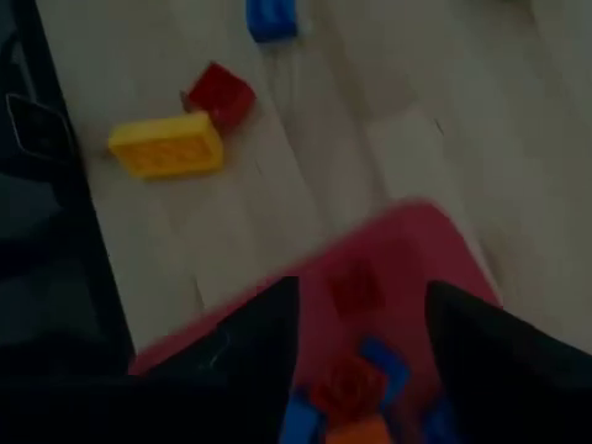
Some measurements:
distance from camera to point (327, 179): 27 cm
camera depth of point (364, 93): 27 cm
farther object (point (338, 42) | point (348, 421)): point (338, 42)
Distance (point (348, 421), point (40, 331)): 22 cm
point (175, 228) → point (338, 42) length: 17 cm
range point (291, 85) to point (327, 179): 7 cm
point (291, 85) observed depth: 28 cm
